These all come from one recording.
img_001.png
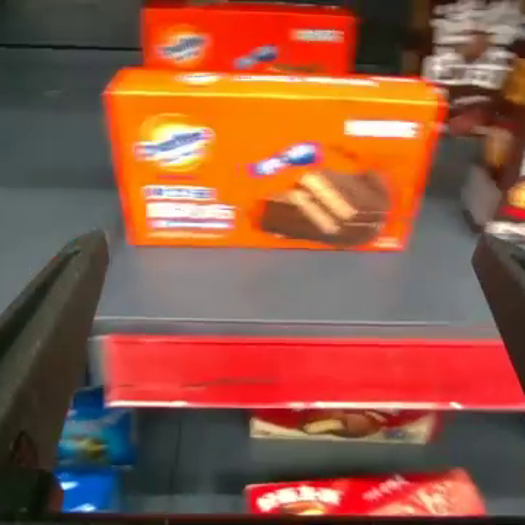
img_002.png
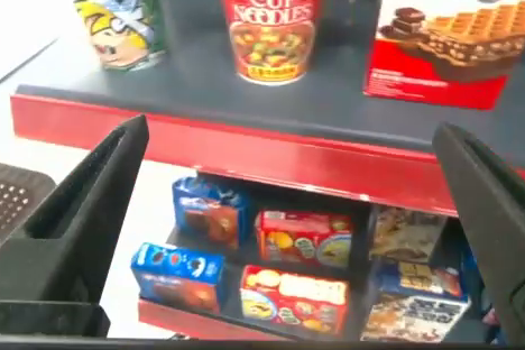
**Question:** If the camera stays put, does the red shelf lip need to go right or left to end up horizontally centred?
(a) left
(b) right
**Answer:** a

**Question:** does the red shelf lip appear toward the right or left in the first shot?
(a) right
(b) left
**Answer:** b

